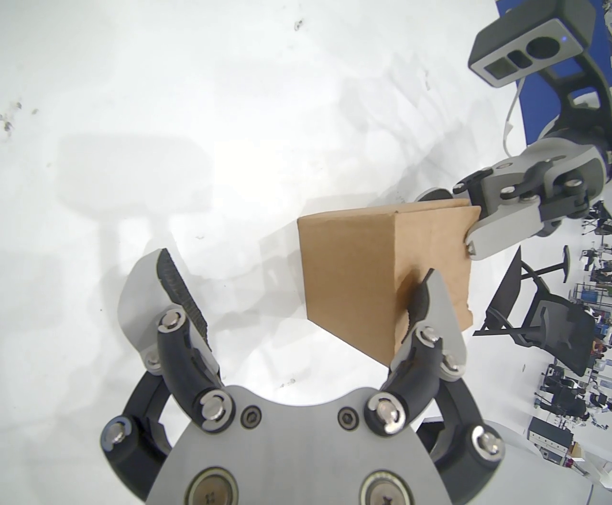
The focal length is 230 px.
**delta depth the spot at pixel (x=122, y=385) vs the spot at pixel (x=174, y=290) in meters?**
0.032m

**ok so the spot at pixel (x=98, y=296) and the spot at pixel (x=468, y=258), which one is further away from the camera in this shot**
the spot at pixel (x=468, y=258)

**Estimate how far from the lens the carton at pixel (x=353, y=287) is. I need it in meters.**
0.128m

**camera distance: the spot at pixel (x=422, y=109) less than the spot at pixel (x=471, y=29)?**
yes

